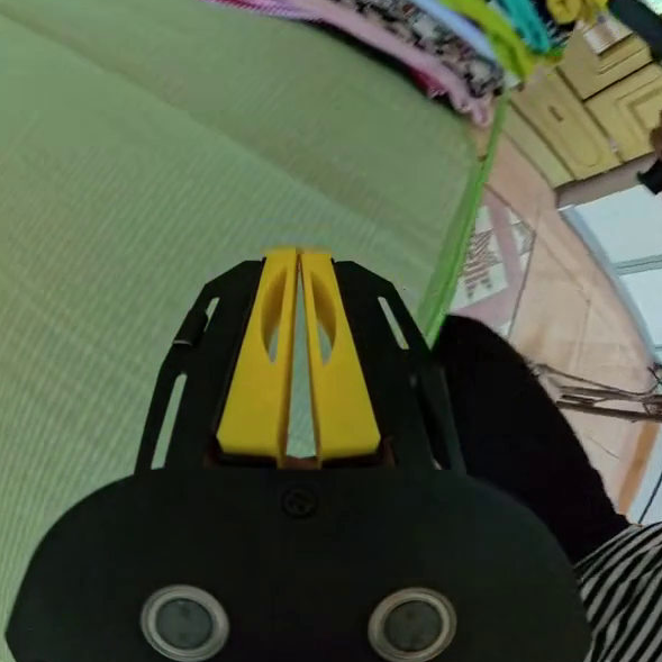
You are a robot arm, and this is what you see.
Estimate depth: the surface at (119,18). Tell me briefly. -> The surface at (119,18) has a depth from the camera of 22.2 centimeters.
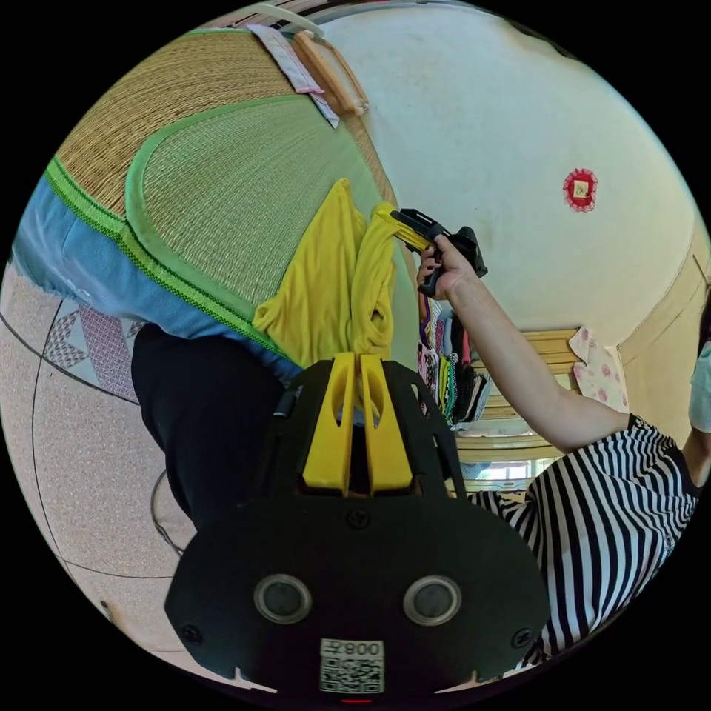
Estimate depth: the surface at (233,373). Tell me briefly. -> The surface at (233,373) has a depth from the camera of 19.9 centimeters.
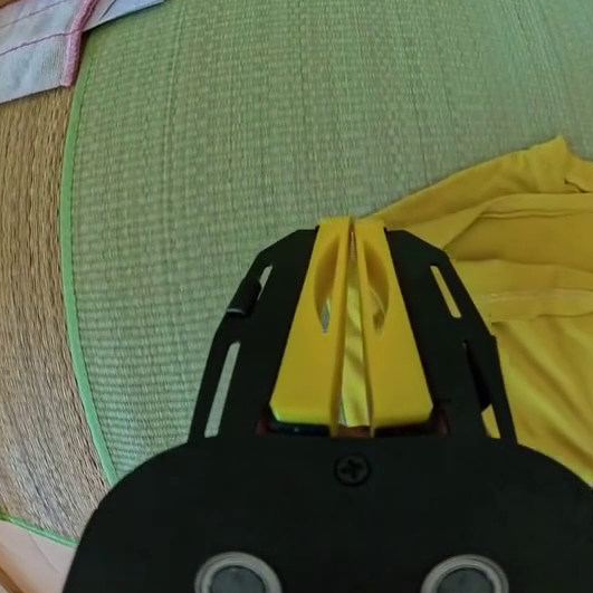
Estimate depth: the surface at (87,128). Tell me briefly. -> The surface at (87,128) has a depth from the camera of 23.7 centimeters.
